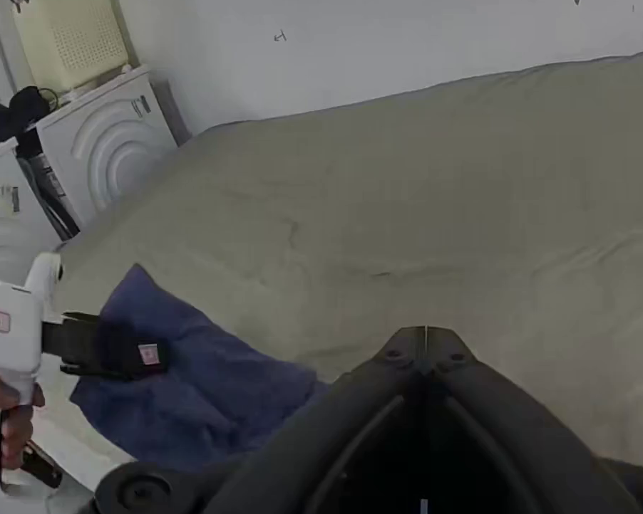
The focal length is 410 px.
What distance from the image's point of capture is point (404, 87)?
46.93 inches

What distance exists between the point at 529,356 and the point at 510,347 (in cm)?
2.1

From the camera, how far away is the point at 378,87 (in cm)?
123.1

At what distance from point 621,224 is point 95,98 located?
155.1cm

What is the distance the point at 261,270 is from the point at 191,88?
1.267m

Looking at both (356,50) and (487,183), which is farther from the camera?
(356,50)

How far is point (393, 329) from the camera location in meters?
0.431

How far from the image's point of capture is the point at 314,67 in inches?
50.39

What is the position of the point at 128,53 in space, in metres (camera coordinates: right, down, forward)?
(-0.906, -0.813, 1.545)

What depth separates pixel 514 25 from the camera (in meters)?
0.927

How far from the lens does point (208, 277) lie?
0.656 metres

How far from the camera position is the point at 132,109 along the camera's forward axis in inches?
55.56

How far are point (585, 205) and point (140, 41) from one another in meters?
1.797

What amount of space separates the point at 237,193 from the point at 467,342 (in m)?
0.635

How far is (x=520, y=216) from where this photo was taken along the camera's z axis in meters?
0.480

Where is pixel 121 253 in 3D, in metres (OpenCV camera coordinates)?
(-0.449, 0.014, 0.864)

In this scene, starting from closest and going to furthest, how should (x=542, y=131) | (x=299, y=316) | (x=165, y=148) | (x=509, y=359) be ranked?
(x=509, y=359) → (x=299, y=316) → (x=542, y=131) → (x=165, y=148)

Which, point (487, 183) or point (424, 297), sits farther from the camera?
point (487, 183)

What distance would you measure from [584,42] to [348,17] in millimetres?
742

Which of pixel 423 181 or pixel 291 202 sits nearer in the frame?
pixel 423 181

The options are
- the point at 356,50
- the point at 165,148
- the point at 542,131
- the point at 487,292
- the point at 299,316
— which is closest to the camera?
the point at 487,292

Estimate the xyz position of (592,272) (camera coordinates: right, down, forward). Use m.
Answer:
(0.281, 0.030, 0.366)

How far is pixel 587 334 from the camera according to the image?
32.2 cm
